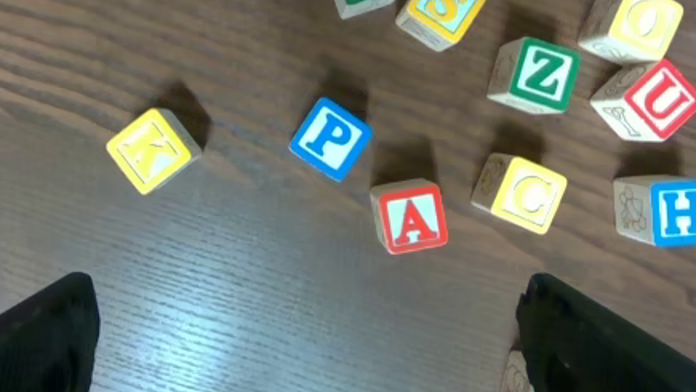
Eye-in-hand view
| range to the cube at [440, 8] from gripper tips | 19 cm |
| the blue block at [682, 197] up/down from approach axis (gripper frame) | 7 cm down |
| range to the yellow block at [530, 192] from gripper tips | 19 cm |
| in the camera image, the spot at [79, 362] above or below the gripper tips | below |
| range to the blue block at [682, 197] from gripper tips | 24 cm |
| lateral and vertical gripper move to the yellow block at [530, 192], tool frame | 11 cm to the right / 7 cm down |
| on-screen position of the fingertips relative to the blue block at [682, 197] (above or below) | below |
